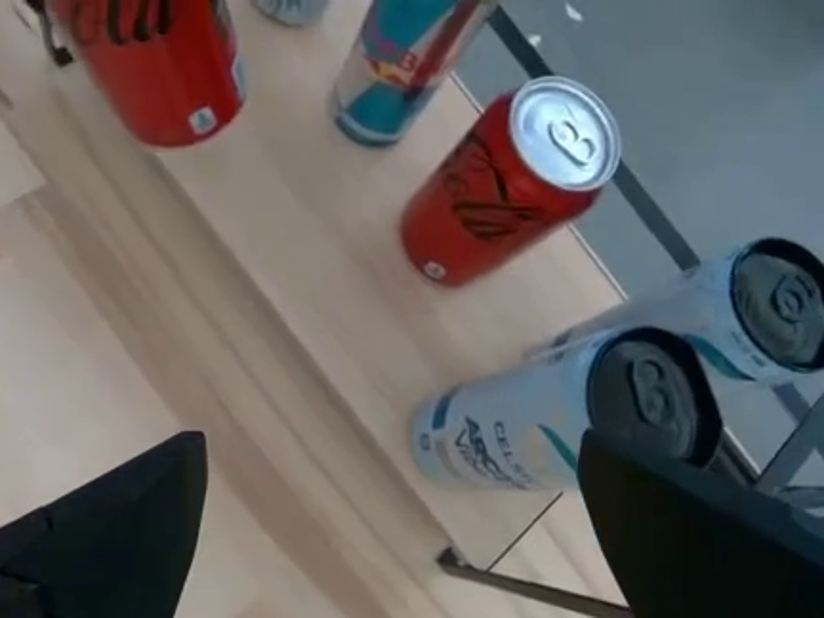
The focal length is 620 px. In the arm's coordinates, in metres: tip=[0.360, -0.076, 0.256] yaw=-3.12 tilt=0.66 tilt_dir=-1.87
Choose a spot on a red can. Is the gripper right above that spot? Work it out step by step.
Red can: pixel (523, 174)
Where the gripper would land: (247, 494)
Error right in the image ≈ 0.093 m
Error up in the image ≈ 0.127 m
Image right, in the arm's axes = (cos(yaw), sin(yaw)) = (cos(-3.12), sin(-3.12)) = (-1.000, -0.022)
Image up, in the arm's axes = (-sin(yaw), cos(yaw)) = (0.022, -1.000)
Move = error right × image right + error up × image up = 0.093 × (-1.000, -0.022) + 0.127 × (0.022, -1.000) = (-0.090, -0.129) m
New position = tip + move = (0.360, -0.076) + (-0.090, -0.129) = (0.270, -0.205) m
Distance to move = √((-0.090)² + (-0.129)²) = 0.157 m
Lined up (within 0.02 m)? 0.157 ≥ 0.02, so no
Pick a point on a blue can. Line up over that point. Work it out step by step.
Blue can: pixel (416, 31)
Where the gripper would land: (247, 494)
Error right in the image ≈ 0.053 m
Error up in the image ≈ 0.204 m
Image right, in the arm's axes = (cos(yaw), sin(yaw)) = (cos(-3.12), sin(-3.12)) = (-1.000, -0.022)
Image up, in the arm's axes = (-sin(yaw), cos(yaw)) = (0.022, -1.000)
Move = error right × image right + error up × image up = 0.053 × (-1.000, -0.022) + 0.204 × (0.022, -1.000) = (-0.049, -0.205) m
New position = tip + move = (0.360, -0.076) + (-0.049, -0.205) = (0.311, -0.281) m
Distance to move = √((-0.049)² + (-0.205)²) = 0.211 m
Lined up already (within 0.02 m)? 0.211 ≥ 0.02, so no
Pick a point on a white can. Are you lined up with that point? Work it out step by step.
White can: pixel (620, 384)
Where the gripper would land: (247, 494)
Error right in the image ≈ 0.105 m
Error up in the image ≈ 0.032 m
Image right, in the arm's axes = (cos(yaw), sin(yaw)) = (cos(-3.12), sin(-3.12)) = (-1.000, -0.022)
Image up, in the arm's axes = (-sin(yaw), cos(yaw)) = (0.022, -1.000)
Move = error right × image right + error up × image up = 0.105 × (-1.000, -0.022) + 0.032 × (0.022, -1.000) = (-0.104, -0.034) m
New position = tip + move = (0.360, -0.076) + (-0.104, -0.034) = (0.256, -0.110) m
Distance to move = √((-0.104)² + (-0.034)²) = 0.109 m
Lined up (within 0.02 m)? 0.109 ≥ 0.02, so no
